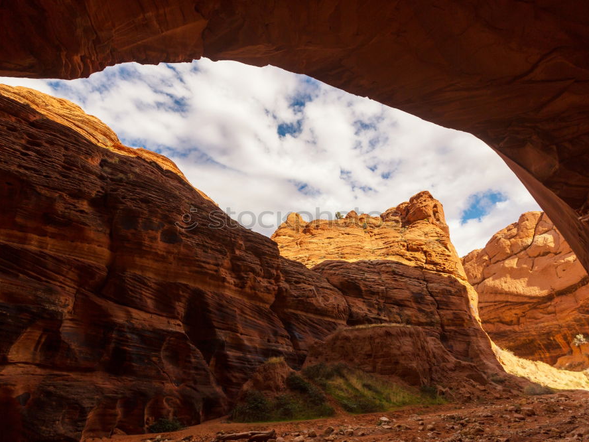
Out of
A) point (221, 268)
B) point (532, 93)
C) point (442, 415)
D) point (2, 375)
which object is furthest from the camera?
point (221, 268)

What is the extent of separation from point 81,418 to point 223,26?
37.8 feet

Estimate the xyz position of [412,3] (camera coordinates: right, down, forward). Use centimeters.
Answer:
(144, -266, 411)

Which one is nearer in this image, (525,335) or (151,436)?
(151,436)

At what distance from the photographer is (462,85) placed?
4994mm

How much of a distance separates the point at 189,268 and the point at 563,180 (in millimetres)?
14952

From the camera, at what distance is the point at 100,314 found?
12.5 metres

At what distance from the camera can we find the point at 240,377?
16.0 m

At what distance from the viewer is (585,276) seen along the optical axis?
43.6 metres

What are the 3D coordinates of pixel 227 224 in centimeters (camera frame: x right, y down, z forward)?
(-415, 23, 2039)

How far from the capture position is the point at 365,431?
10193 millimetres

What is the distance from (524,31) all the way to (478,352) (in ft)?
94.4

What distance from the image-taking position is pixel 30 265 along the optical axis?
11338 millimetres

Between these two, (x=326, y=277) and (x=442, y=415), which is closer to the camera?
(x=442, y=415)

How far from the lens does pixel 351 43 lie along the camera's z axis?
471cm

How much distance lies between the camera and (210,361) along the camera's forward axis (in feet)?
51.6

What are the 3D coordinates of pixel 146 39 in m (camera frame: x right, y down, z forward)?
(-2.19, -2.69, 4.89)

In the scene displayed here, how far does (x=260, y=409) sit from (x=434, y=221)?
3306 cm

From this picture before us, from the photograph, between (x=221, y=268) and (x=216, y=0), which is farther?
(x=221, y=268)

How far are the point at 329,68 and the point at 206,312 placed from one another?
13.9 metres

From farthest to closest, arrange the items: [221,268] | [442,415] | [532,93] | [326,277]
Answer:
[326,277] → [221,268] → [442,415] → [532,93]

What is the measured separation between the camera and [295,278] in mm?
24146

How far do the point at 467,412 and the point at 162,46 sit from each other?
16323mm
